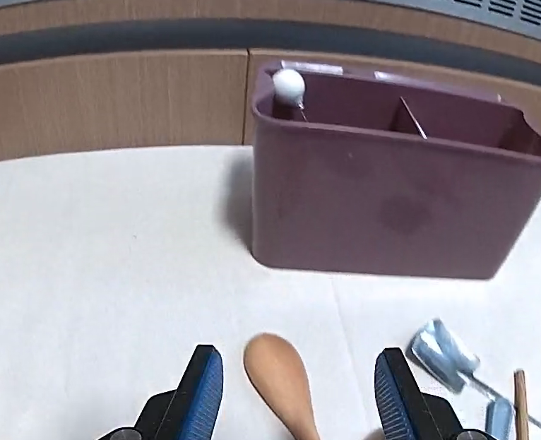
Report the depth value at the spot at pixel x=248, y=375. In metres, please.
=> 0.213 m
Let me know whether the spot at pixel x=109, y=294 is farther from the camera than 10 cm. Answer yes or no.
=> Yes
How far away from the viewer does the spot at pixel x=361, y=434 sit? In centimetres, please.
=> 19.2 cm
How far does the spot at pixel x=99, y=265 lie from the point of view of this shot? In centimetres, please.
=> 26.5 cm
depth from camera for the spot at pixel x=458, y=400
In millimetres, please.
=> 207 mm
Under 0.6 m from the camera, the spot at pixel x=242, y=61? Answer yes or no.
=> Yes
